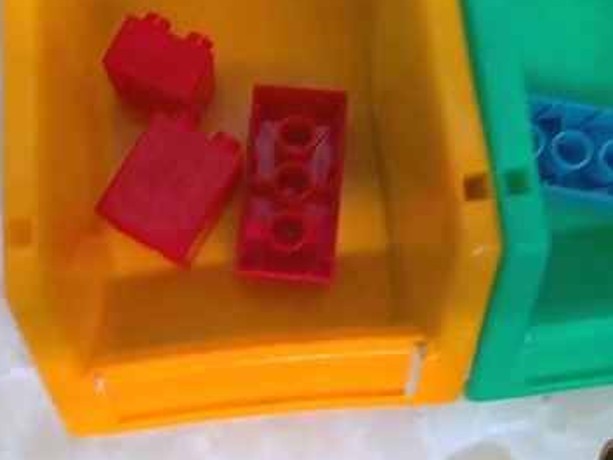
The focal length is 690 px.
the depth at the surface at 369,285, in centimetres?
24.3
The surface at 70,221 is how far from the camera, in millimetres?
185
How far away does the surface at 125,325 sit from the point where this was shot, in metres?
0.233
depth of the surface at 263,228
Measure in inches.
8.8
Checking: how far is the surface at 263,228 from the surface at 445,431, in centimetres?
9.5
